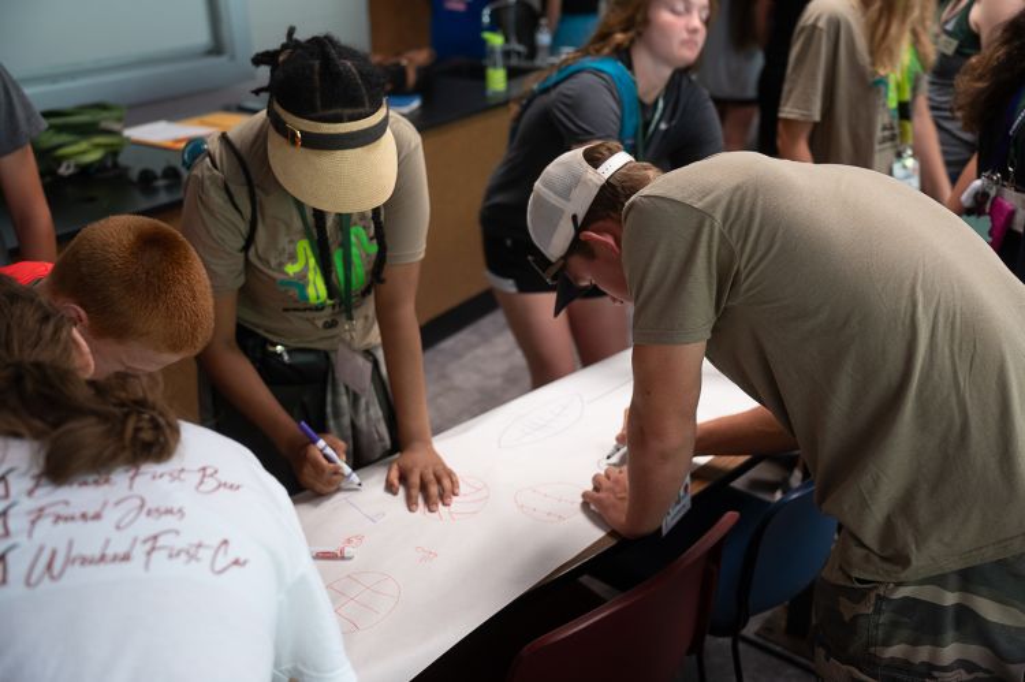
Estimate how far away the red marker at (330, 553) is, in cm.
140.8
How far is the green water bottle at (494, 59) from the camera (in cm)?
371.5
